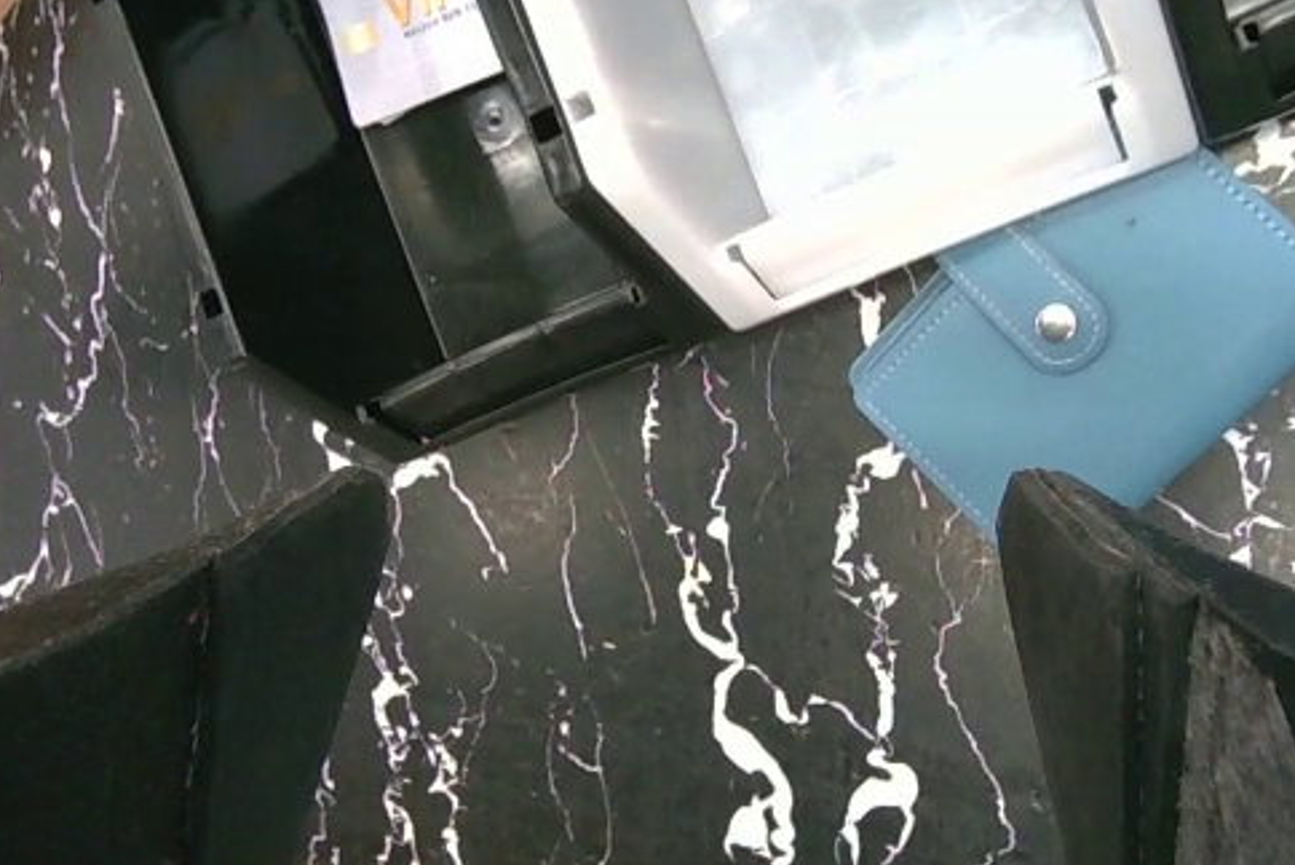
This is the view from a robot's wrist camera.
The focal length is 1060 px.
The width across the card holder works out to 7.1 centimeters.
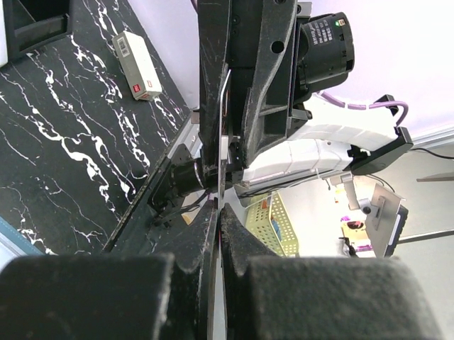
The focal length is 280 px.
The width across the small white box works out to 5.7 centimeters.
